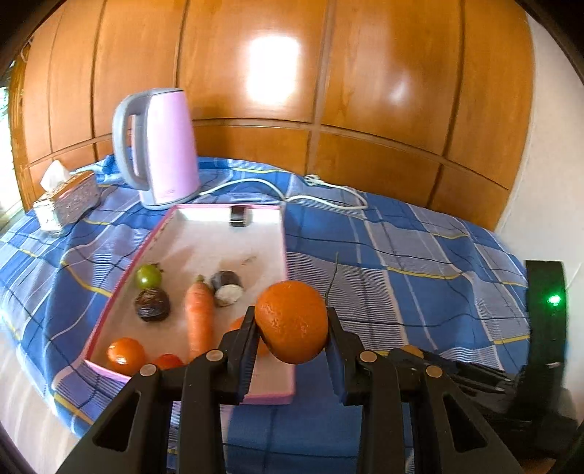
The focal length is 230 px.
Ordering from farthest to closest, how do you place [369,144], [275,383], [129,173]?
[369,144], [129,173], [275,383]

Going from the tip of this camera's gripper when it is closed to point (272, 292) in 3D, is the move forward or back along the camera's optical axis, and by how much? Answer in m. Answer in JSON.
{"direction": "back", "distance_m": 0.027}

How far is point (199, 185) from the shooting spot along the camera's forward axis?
17.54 inches

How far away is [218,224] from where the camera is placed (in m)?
0.35

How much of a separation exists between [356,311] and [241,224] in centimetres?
21.4

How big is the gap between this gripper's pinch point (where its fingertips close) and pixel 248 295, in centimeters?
12.4

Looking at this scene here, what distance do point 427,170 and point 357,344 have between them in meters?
0.63

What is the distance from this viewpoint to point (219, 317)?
216 millimetres

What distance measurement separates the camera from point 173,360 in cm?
14.9

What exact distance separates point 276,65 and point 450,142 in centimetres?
51.3

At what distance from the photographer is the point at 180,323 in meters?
0.20

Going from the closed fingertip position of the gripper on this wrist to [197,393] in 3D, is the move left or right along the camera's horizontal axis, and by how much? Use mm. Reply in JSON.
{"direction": "left", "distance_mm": 29}

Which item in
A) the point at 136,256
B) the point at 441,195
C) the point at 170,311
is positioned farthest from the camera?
the point at 441,195

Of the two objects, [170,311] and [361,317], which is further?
[361,317]

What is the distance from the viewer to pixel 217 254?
11.64 inches

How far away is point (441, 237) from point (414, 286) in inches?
9.24

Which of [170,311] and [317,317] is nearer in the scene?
[317,317]

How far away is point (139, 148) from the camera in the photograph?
0.30 m

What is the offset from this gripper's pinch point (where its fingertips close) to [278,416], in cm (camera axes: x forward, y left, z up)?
(1.0, 0.9, -9.1)

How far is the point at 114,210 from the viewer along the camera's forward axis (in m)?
0.38

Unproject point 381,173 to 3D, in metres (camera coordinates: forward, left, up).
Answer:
(0.547, -0.251, 0.220)

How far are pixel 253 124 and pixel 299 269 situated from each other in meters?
0.42

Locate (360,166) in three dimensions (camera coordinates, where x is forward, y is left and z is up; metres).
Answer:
(0.543, -0.186, 0.232)

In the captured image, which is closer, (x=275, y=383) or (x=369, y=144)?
(x=275, y=383)

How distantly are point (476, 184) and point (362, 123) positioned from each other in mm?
438

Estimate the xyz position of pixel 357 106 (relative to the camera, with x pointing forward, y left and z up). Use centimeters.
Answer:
(44.8, -16.6, 36.4)

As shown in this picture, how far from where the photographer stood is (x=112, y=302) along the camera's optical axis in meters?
0.17
